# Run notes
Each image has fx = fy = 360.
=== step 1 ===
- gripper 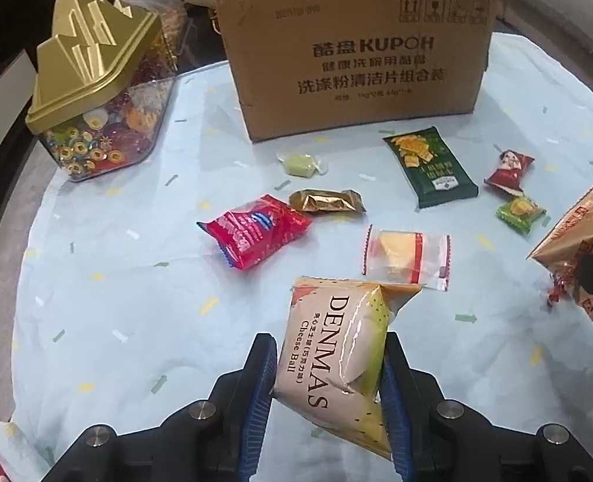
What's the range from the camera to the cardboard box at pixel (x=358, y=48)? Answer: 10.1 in
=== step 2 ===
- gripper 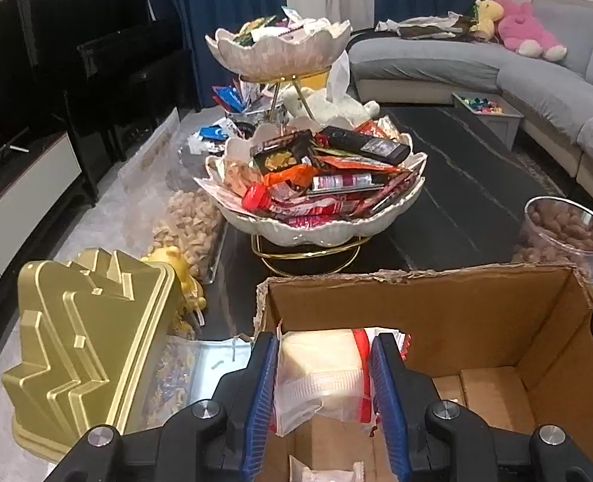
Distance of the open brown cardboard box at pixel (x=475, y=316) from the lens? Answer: 9.4 in
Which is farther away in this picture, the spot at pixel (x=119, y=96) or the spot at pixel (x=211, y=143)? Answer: the spot at pixel (x=119, y=96)
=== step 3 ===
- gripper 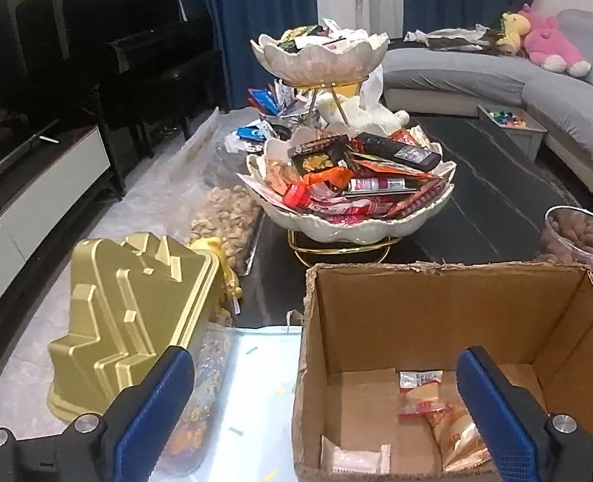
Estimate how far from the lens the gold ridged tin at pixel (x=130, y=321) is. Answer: 9.6 in
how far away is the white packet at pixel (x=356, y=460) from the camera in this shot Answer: 9.5 in
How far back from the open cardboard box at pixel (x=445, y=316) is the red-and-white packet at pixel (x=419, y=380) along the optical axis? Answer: 1.8 in
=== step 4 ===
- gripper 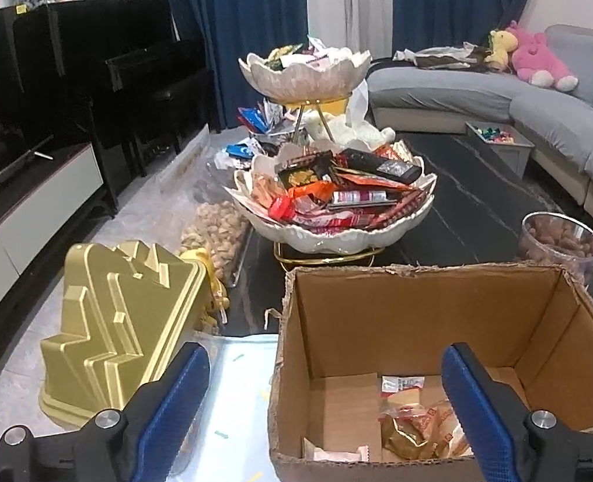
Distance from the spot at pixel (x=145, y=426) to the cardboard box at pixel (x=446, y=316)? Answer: 10.2 in
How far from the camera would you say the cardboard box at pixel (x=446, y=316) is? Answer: 10.8 in
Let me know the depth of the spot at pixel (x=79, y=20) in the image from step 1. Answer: 10.3 in
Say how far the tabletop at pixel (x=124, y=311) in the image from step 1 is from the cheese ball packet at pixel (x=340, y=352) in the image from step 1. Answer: 8.2 in
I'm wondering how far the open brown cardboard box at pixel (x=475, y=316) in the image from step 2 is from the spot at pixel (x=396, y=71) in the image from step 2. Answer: 63.1 in
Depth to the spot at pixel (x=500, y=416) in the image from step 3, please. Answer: 2.8 in
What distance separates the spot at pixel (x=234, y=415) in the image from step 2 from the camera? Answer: 2.9 in
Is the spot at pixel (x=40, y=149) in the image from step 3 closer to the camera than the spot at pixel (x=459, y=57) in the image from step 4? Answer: yes
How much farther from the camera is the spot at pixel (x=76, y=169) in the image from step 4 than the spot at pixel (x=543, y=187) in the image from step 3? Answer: 27.1 in
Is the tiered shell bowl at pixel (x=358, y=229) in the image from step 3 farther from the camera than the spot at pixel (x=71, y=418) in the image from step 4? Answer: yes
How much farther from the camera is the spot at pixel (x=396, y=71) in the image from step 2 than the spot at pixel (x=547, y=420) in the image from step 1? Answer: 54.3 in
